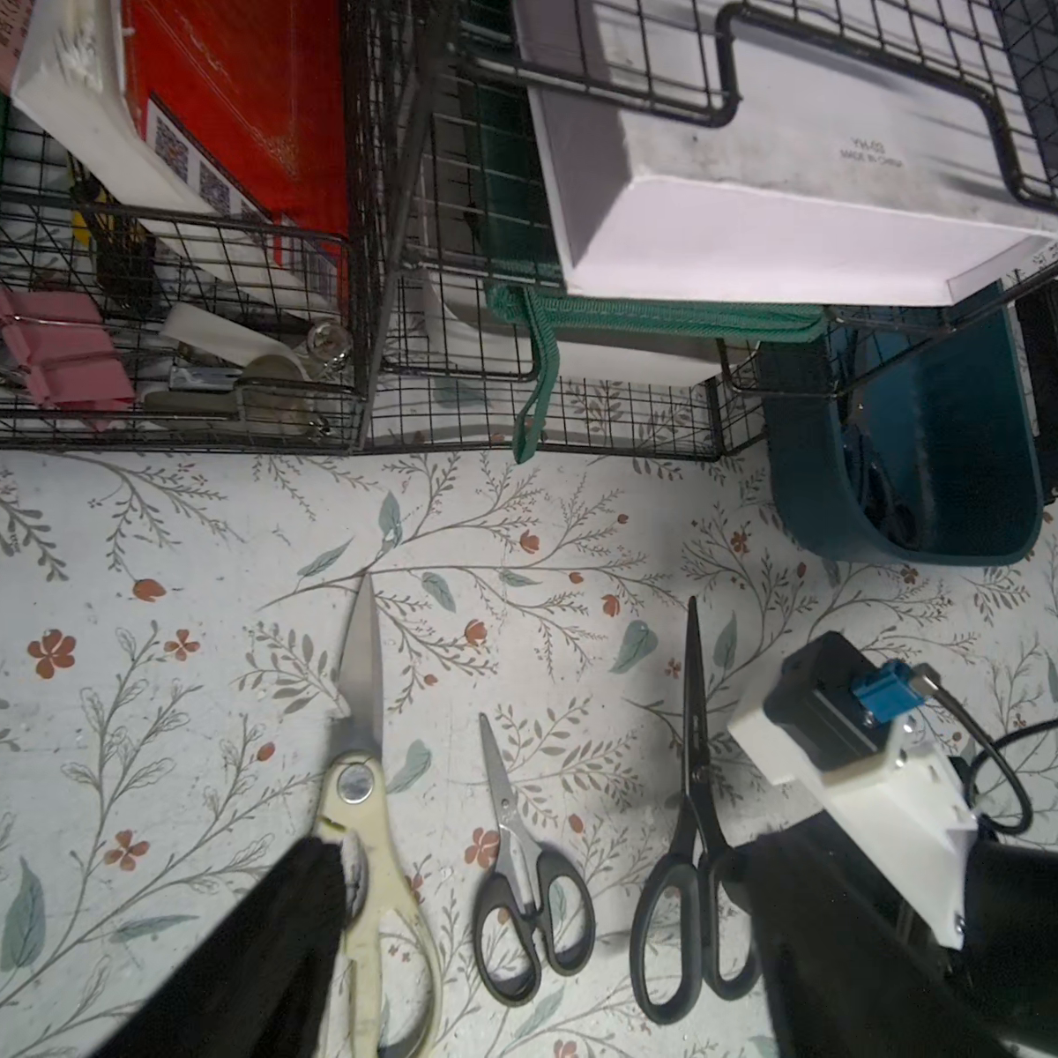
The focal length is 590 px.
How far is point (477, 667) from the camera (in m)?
0.295
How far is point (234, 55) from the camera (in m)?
0.234
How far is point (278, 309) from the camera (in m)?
0.268
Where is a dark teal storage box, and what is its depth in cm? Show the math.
Position in the image: (942, 416)
Edges: (772, 486), (1030, 433)
Apparent size = sqrt((1030 - 772)^2 + (486 - 433)^2) = 263 px
True size: about 17.4 cm
Depth = focal length * true size / apparent size = 590 * 17.4 / 263 = 39.0 cm
